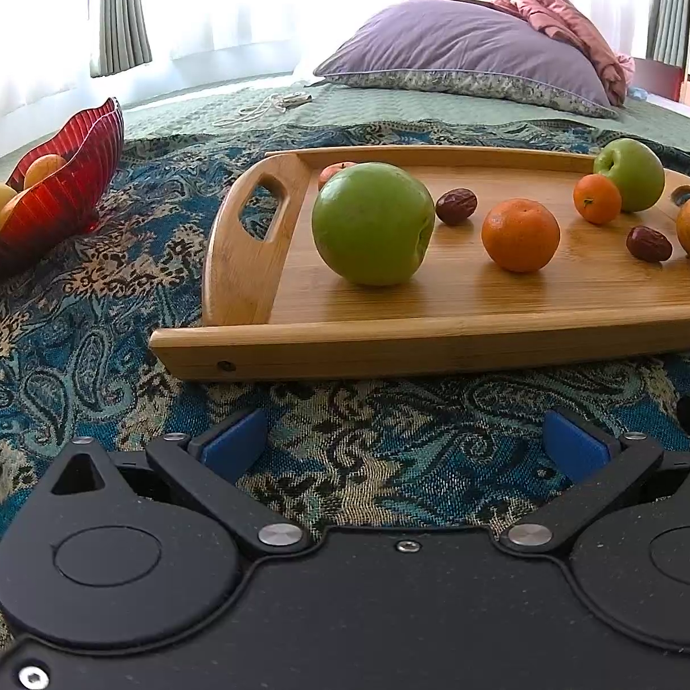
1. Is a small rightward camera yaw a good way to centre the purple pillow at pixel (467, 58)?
yes
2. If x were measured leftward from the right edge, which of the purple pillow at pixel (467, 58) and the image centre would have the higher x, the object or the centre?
the centre
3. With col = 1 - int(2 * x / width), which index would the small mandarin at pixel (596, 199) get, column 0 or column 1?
column 0
